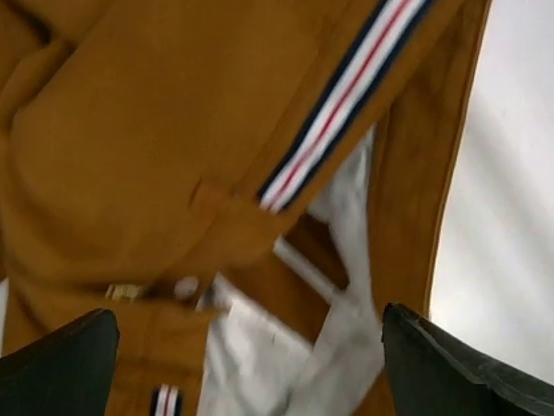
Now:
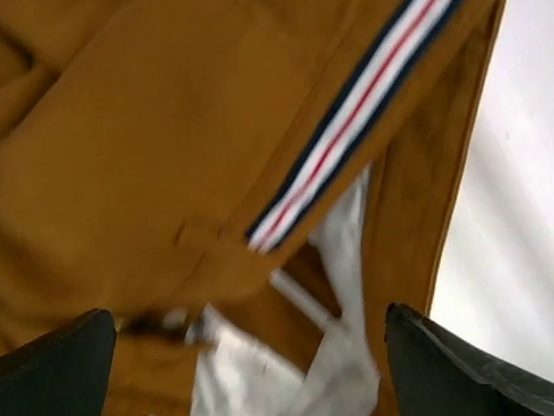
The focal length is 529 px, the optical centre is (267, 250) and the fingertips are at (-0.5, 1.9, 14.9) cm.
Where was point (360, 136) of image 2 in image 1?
[365, 96]
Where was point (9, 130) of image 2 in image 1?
[31, 97]
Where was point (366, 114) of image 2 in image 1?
[371, 75]
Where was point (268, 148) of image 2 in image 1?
[279, 108]
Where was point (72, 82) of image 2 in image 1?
[90, 49]
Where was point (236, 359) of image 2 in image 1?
[246, 327]
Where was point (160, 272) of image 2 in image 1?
[174, 236]
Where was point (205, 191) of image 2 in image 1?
[219, 150]
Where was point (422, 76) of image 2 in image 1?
[423, 38]
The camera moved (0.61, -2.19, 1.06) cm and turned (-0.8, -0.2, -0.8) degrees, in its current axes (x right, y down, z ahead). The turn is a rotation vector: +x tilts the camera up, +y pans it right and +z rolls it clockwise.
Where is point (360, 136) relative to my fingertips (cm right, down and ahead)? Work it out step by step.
Match in image 1: (365, 96)
Lens distortion: small
Corrected for the turn = (365, 96) rotated by (0.8, 0.2, 0.8) degrees = (370, 89)
Disparity in y = 89 − 136 = -47 px
Pixels from centre = 89 − 250 = -161 px
Depth = (focal length × move down − pixels from centre × move ahead) ÷ disparity = (529 × (-2.19) − (-161) × 1.06) ÷ (-47) = (-1158.51 − (-170.66)) ÷ (-47) = -987.85 ÷ (-47) = 21.0 cm
Right of the camera = (x − centre x) × depth ÷ focal length = (360 − 267) × 21.0 ÷ 529 = 3.7 cm
Down from the camera = (y − centre y) × depth ÷ focal length = (136 − 250) × 21.0 ÷ 529 = -4.5 cm
From the fingertips = (right, down, depth) − fingertips = (3.7, -4.5, 21.0) − (-0.5, 1.9, 14.9) = (4.2, -6.4, 6.1) cm
Is that point where the fingertips would close? no
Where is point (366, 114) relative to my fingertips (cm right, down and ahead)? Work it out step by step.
Match in image 1: (371, 75)
Lens distortion: small
Corrected for the turn = (371, 75) rotated by (0.8, 0.2, 0.8) degrees = (376, 68)
Disparity in y = 68 − 114 = -46 px
Pixels from centre = 68 − 250 = -182 px
Depth = (focal length × move down − pixels from centre × move ahead) ÷ disparity = (529 × (-2.19) − (-182) × 1.06) ÷ (-46) = (-1158.51 − (-192.92)) ÷ (-46) = -965.59 ÷ (-46) = 21.0 cm
Right of the camera = (x − centre x) × depth ÷ focal length = (366 − 267) × 21.0 ÷ 529 = 3.9 cm
Down from the camera = (y − centre y) × depth ÷ focal length = (114 − 250) × 21.0 ÷ 529 = -5.4 cm
From the fingertips = (right, down, depth) − fingertips = (3.9, -5.4, 21.0) − (-0.5, 1.9, 14.9) = (4.4, -7.3, 6.1) cm
Is that point where the fingertips would close? no
